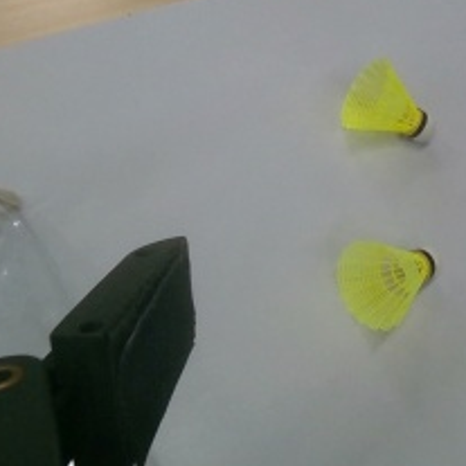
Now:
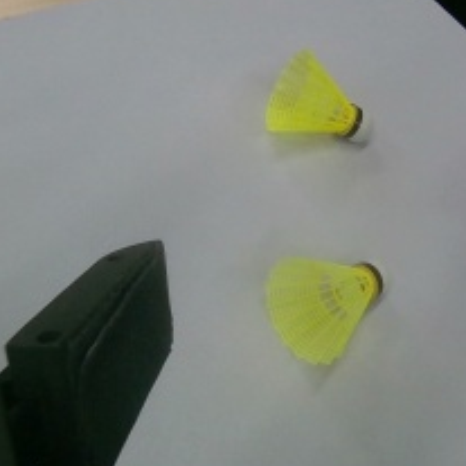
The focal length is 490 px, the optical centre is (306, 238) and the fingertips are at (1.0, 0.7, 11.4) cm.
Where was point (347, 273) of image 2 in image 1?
[406, 257]
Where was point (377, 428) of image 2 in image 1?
[421, 386]
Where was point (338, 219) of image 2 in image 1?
[399, 209]
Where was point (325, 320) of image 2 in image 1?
[384, 294]
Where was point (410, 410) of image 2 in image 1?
[450, 374]
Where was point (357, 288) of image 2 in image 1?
[414, 270]
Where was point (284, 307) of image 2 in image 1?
[351, 281]
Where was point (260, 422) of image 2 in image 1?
[326, 372]
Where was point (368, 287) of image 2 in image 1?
[423, 270]
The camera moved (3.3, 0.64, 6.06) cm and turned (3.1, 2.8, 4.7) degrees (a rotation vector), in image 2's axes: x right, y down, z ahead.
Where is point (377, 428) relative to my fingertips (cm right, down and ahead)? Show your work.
In image 1: (421, 386)
Lens distortion: small
Without the rotation = (421, 386) rotated by (-3.1, -2.8, -4.7) degrees = (411, 405)
Disparity in x = 411 - 377 = 34 px
Pixels from centre = 411 - 306 = 105 px
Depth = (focal length · move right - pixels from centre · move ahead) / disparity = (490 · 3.3 - 105 · 6.06) / 34 = (1617 - 636.3) / 34 = 980.7 / 34 = 28.8 cm
Right of the camera = (x - centre x) · depth / focal length = (377 - 306) · 28.8 / 490 = 4.2 cm
Down from the camera = (y - centre y) · depth / focal length = (428 - 238) · 28.8 / 490 = 11.2 cm
Offset = (right, down, depth) - fingertips = (4.2, 11.2, 28.8) - (1.0, 0.7, 11.4) = (3.2, 10.5, 17.4) cm
Between the fingers? no
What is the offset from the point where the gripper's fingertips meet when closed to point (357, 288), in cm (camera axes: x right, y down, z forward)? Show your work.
In image 1: (414, 270)
Lens distortion: small
Without the rotation = (414, 270) rotated by (-3.1, -2.8, -4.7) degrees = (393, 288)
Disparity in x = 393 - 357 = 36 px
Pixels from centre = 393 - 306 = 87 px
Depth = (focal length · move right - pixels from centre · move ahead) / disparity = (490 · 3.3 - 87 · 6.06) / 36 = (1617 - 527.22) / 36 = 1089.78 / 36 = 30.3 cm
Right of the camera = (x - centre x) · depth / focal length = (357 - 306) · 30.3 / 490 = 3.2 cm
Down from the camera = (y - centre y) · depth / focal length = (288 - 238) · 30.3 / 490 = 3.1 cm
Offset = (right, down, depth) - fingertips = (3.2, 3.1, 30.3) - (1.0, 0.7, 11.4) = (2.2, 2.4, 18.9) cm
Between the fingers? no
